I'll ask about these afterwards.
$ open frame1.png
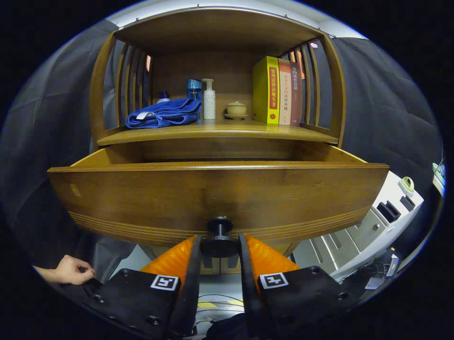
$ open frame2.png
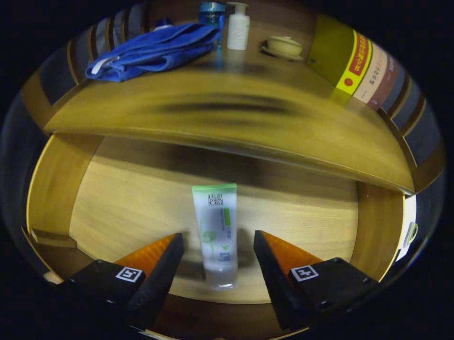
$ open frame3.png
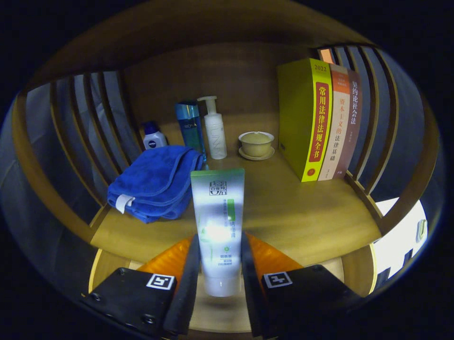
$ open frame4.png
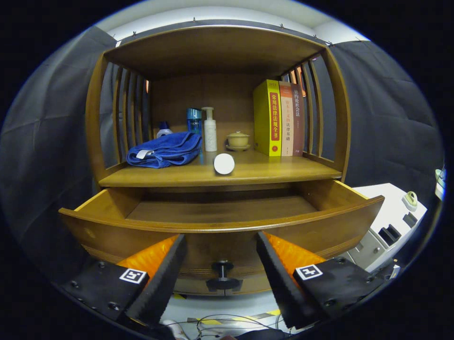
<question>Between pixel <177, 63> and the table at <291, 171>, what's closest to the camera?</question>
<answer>The table at <291, 171> sits closer.</answer>
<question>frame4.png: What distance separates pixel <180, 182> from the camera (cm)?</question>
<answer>26.1 cm from the camera.</answer>
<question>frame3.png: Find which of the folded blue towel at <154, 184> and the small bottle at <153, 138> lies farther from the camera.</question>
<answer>The small bottle is further away.</answer>
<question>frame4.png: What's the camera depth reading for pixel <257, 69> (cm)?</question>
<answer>I'd estimate 44.7 cm.</answer>
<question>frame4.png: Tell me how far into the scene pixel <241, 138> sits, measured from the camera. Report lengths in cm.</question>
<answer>50.8 cm from the camera.</answer>
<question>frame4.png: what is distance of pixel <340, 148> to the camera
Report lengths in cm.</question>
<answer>It's 27.1 cm away.</answer>
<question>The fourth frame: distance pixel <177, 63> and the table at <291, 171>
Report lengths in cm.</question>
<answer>Close to 50.3 cm.</answer>
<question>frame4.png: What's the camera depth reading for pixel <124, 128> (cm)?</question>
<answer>It's roughly 36.1 cm from the lens.</answer>
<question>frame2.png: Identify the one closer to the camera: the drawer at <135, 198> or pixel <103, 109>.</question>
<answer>The closer one is pixel <103, 109>.</answer>
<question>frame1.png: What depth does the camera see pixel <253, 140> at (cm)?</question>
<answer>41.8 cm or so.</answer>
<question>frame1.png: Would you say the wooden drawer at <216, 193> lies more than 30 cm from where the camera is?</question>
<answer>no</answer>
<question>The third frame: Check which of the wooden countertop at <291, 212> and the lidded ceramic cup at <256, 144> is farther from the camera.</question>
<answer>The farther one is the lidded ceramic cup.</answer>
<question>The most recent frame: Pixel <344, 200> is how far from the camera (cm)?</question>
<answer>Approximately 24.1 cm.</answer>
